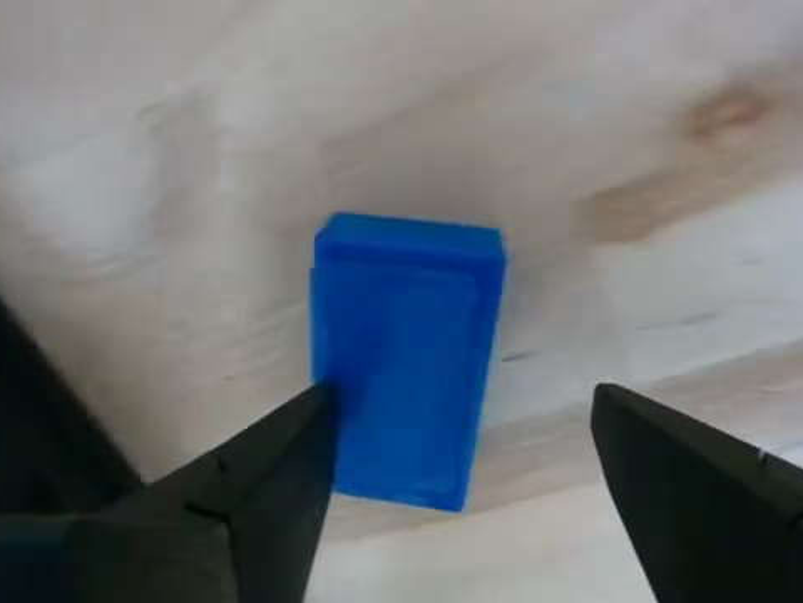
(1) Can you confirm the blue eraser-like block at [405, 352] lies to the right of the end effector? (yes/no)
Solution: no
